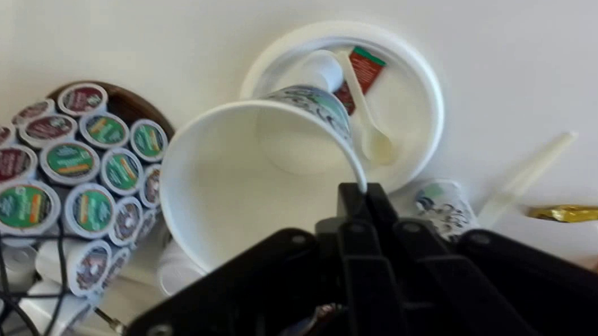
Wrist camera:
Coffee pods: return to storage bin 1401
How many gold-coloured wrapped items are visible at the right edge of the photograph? One gold-coloured item
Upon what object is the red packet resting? The red packet is resting on the round white plate.
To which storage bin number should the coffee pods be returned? The coffee pods should be returned to storage bin 1401.
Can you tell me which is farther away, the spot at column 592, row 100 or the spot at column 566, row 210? the spot at column 566, row 210
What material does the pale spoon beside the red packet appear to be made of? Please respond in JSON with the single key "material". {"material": "plastic"}
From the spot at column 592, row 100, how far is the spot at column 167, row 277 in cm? 50.5 cm
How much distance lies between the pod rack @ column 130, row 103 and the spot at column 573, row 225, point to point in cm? 55.8 cm
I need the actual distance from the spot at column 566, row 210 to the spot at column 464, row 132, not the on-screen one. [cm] 16.3 cm
